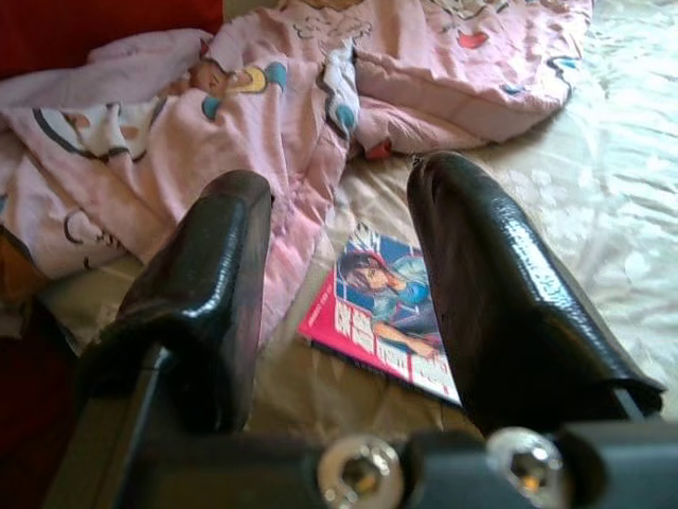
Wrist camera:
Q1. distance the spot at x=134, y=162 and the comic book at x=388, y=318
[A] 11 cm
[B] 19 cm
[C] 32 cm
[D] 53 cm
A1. C

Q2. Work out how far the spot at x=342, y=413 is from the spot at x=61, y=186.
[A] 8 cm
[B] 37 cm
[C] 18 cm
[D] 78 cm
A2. B

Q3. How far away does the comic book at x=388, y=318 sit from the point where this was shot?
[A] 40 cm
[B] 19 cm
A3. A

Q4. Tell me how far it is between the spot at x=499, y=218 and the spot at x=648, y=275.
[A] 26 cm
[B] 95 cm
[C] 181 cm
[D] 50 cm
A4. D

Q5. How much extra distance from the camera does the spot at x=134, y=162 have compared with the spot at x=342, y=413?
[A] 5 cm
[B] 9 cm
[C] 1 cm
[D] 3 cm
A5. B

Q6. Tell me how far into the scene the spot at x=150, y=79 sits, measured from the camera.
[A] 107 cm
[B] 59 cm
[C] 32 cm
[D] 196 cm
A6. B

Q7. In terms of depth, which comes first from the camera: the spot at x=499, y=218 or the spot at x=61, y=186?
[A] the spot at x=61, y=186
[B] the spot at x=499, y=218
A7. B

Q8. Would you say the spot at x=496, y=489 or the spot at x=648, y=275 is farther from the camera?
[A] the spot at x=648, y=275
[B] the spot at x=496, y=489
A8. A

